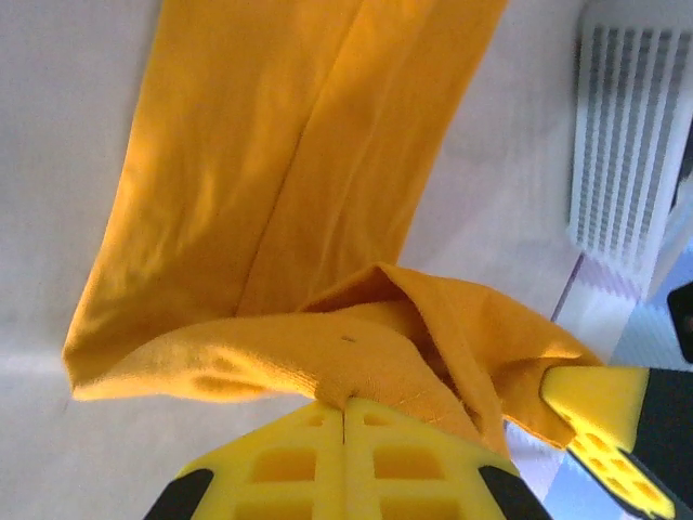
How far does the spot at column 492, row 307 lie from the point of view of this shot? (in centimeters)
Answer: 18.3
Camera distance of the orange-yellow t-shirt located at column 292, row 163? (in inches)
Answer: 8.6
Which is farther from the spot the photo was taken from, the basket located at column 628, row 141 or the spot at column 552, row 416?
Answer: basket located at column 628, row 141
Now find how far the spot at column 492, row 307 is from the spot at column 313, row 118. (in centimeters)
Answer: 12.6
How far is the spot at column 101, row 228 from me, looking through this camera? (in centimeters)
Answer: 17.3
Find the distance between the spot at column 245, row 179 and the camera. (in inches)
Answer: 8.1
